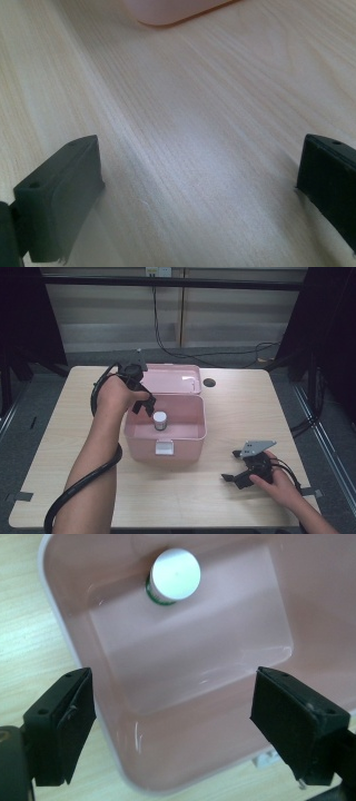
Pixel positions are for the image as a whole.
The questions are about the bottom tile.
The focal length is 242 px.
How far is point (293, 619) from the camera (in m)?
0.264
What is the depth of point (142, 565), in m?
0.242
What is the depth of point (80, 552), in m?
0.169
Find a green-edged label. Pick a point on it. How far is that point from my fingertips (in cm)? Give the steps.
Where the fingertips would meet: at (170, 683), depth ≈ 11.4 cm
Green-edged label: at (174, 573), depth ≈ 19.3 cm
Forward = object depth - fingertip depth = 19.3 - 11.4 = 7.9 cm
Right of the fingertips ≈ 0.9 cm
Down from the fingertips ≈ -8.3 cm
Straight-line distance = sqrt(forward^2 + right^2 + down^2) = sqrt(7.9^2 + 0.9^2 + (-8.3)^2) = 11.5 cm
